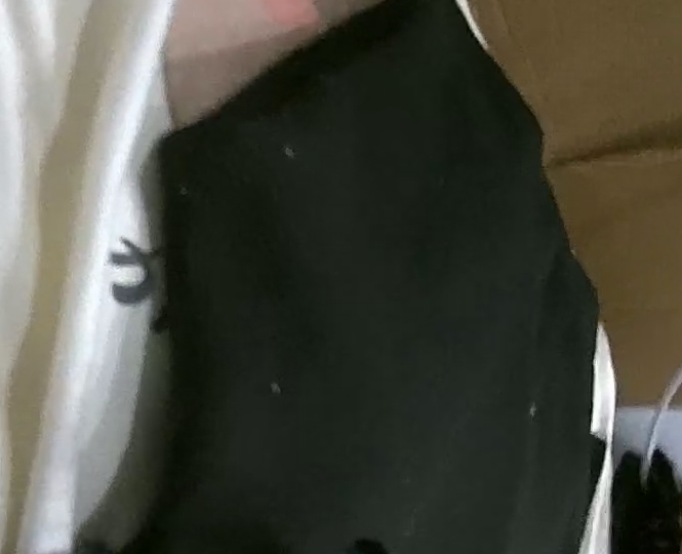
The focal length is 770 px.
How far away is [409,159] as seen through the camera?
22.7cm

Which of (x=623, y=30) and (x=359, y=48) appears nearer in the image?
(x=359, y=48)

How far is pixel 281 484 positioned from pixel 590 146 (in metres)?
0.429

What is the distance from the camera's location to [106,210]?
140 mm

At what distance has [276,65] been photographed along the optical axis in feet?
0.657

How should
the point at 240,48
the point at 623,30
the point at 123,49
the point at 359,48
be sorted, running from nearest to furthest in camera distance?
the point at 123,49
the point at 240,48
the point at 359,48
the point at 623,30

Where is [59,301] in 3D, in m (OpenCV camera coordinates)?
(-0.051, 0.004, 0.129)

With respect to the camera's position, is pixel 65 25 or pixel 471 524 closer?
pixel 65 25

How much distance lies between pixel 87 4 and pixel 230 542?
0.117 m

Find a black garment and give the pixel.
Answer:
(361, 316)

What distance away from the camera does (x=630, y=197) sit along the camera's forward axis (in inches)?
20.43

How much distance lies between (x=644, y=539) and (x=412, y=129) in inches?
17.84

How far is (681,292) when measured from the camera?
0.537m

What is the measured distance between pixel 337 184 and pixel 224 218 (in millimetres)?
39

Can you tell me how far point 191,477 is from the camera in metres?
0.143

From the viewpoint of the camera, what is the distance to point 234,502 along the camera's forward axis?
147mm

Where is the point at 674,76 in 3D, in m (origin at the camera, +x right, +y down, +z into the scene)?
(0.229, -0.140, 0.463)

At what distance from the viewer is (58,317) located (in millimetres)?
129
